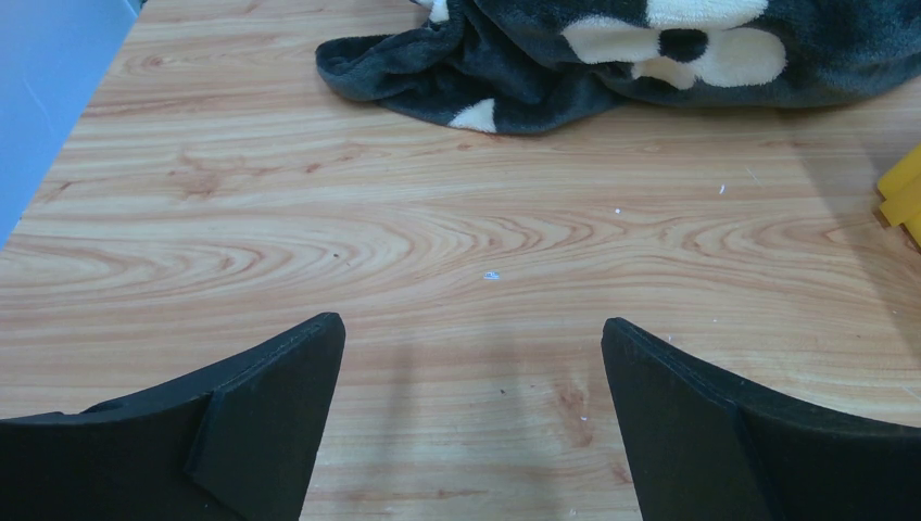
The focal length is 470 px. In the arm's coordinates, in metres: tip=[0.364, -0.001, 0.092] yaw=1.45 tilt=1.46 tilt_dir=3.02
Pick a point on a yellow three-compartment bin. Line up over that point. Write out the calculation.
Yellow three-compartment bin: pixel (899, 183)
Spot straight below the gripper: (478, 399)
Gap right in the image ≈ 0.226 m
Gap up in the image ≈ 0.110 m
Image right, in the arm's axes = (cos(yaw), sin(yaw)) = (cos(1.45), sin(1.45)) = (0.121, 0.993)
Image up, in the arm's axes = (-sin(yaw), cos(yaw)) = (-0.993, 0.121)
Move = gap right × image right + gap up × image up = 0.226 × (0.121, 0.993) + 0.110 × (-0.993, 0.121) = (-0.082, 0.238) m
New position = tip + move = (0.364, -0.001) + (-0.082, 0.238) = (0.282, 0.237) m
Length of the move = √((-0.082)² + 0.238²) = 0.252 m
Already lined up (within 0.02 m)? 0.252 ≥ 0.02, so no
